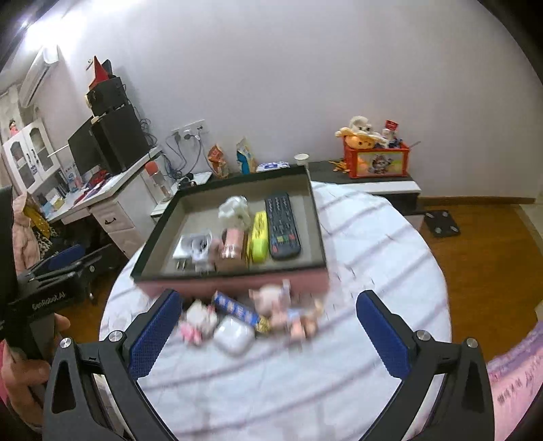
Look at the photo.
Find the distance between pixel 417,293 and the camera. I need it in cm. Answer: 20.4 centimetres
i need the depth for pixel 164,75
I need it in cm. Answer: 84.9 centimetres
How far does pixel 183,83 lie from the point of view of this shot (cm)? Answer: 89.5 centimetres
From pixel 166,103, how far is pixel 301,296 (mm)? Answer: 1308 millimetres
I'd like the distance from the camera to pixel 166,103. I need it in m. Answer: 0.980 metres
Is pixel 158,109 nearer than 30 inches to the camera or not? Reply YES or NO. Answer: NO
